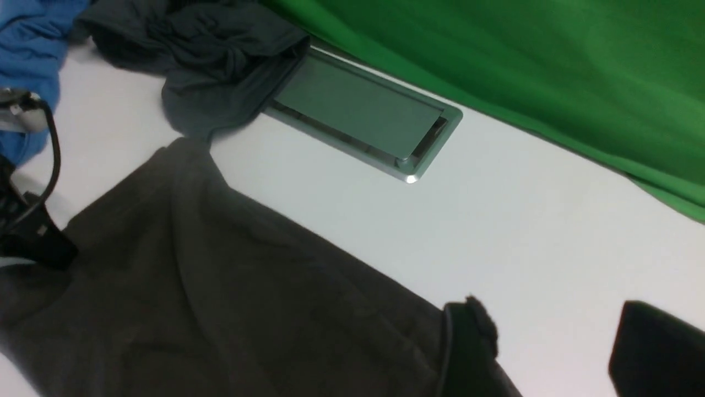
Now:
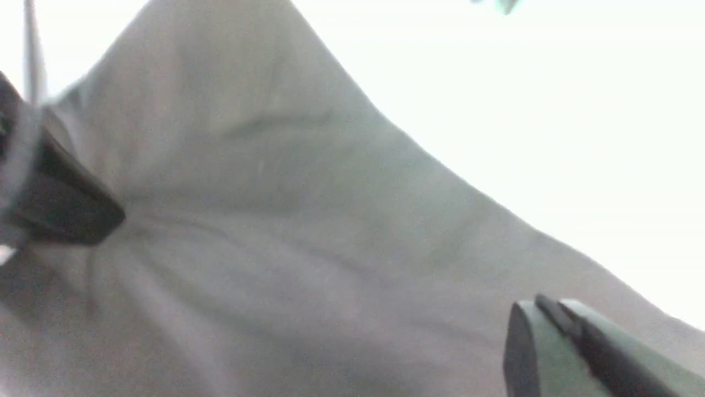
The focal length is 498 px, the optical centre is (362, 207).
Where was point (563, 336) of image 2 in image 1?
on the gripper
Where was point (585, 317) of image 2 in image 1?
on the gripper
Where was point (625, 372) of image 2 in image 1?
on the gripper
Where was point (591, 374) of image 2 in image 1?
on the gripper
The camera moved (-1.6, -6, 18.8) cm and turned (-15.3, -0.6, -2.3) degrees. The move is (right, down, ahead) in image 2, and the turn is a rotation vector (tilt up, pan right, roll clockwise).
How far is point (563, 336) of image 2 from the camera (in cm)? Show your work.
Match in image 1: it moves with the camera, so can't triangulate
Estimated depth ~ 9.5 cm
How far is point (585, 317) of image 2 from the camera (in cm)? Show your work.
Match in image 1: it moves with the camera, so can't triangulate
Estimated depth ~ 9.9 cm
